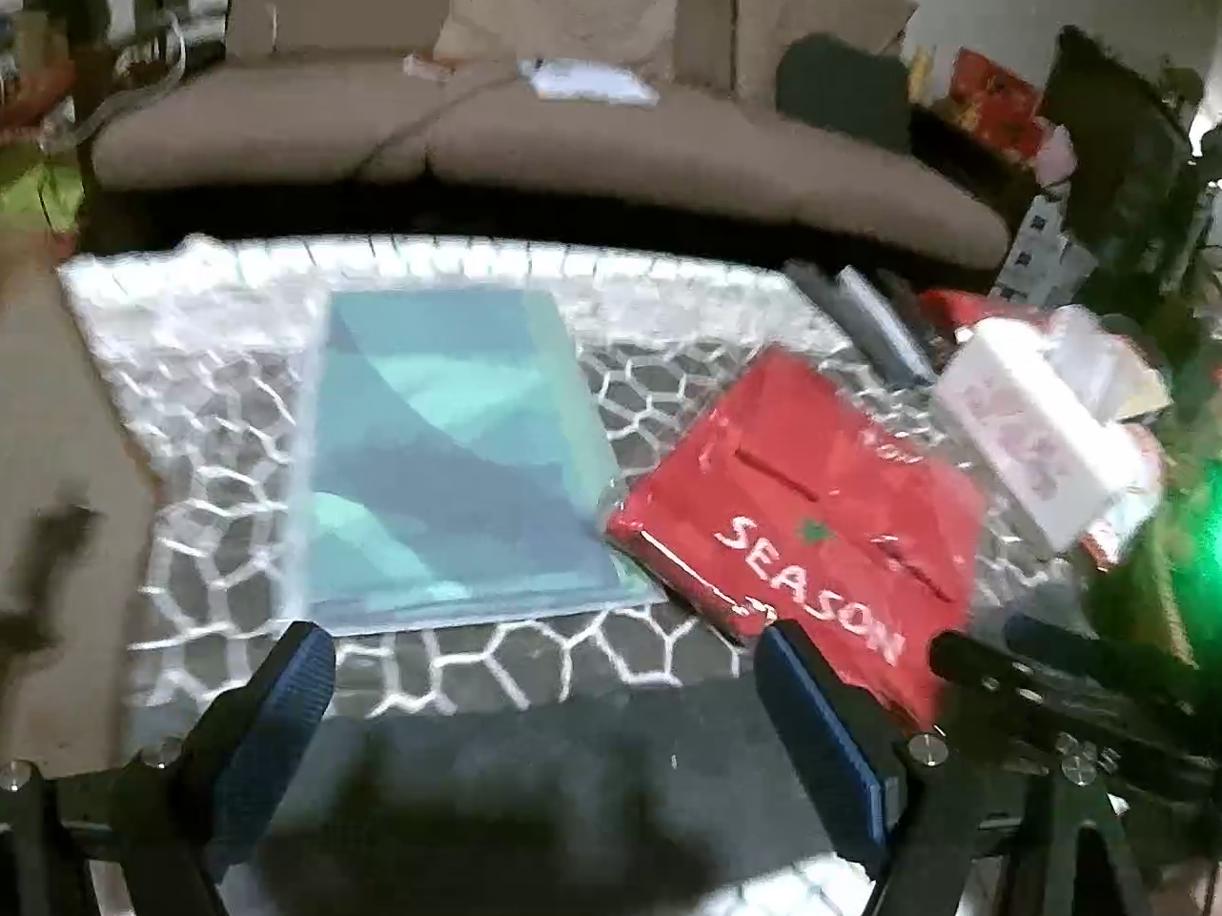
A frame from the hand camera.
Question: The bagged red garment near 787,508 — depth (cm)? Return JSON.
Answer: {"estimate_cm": 29.1}

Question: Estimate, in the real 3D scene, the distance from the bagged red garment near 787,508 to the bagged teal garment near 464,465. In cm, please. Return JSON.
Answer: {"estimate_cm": 16.8}

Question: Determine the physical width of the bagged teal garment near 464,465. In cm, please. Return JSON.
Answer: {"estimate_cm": 15.3}

